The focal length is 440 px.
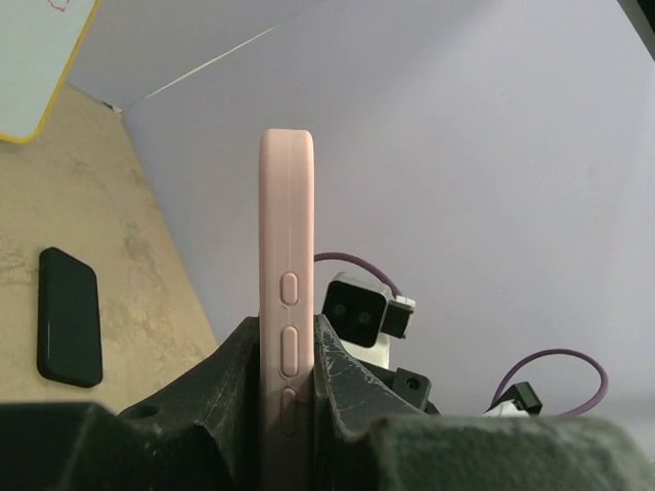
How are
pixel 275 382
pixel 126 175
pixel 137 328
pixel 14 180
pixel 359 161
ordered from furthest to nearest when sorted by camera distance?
pixel 359 161, pixel 126 175, pixel 137 328, pixel 14 180, pixel 275 382

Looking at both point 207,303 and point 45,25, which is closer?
point 45,25

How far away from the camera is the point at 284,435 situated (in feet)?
0.305

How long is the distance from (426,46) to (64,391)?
0.791m

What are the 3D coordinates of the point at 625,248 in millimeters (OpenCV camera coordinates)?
(518, 5, 780)

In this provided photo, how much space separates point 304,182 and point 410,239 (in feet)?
2.426

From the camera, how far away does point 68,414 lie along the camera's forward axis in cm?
3.2

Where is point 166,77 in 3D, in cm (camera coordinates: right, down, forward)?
(-31.7, -33.0, 84.9)

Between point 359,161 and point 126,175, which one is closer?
point 126,175

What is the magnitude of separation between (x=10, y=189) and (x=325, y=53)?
59.9 centimetres

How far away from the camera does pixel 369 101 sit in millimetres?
833

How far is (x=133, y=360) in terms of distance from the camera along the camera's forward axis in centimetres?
53.7

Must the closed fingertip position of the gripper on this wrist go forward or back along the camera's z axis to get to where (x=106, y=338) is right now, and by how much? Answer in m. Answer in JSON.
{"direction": "forward", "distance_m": 0.359}

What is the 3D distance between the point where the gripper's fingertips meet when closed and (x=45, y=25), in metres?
0.460

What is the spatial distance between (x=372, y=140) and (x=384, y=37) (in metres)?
0.199

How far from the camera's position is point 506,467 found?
0.101 feet

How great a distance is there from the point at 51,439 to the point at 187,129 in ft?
2.986

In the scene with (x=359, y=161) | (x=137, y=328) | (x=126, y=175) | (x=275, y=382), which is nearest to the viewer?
(x=275, y=382)

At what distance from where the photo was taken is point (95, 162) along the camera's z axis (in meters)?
0.668

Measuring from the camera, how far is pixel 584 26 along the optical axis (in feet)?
2.627

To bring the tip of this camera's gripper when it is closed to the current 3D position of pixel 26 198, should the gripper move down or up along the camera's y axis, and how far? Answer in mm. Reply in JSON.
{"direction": "up", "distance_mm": 79}

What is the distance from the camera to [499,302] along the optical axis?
2.618ft

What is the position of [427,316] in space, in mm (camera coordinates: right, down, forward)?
(181, 130, 809)

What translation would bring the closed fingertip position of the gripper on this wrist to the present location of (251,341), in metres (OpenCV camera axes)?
(-0.006, -0.002, -0.035)

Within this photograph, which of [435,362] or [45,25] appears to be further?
[435,362]

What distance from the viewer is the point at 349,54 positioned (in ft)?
2.760

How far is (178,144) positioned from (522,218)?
0.668 metres
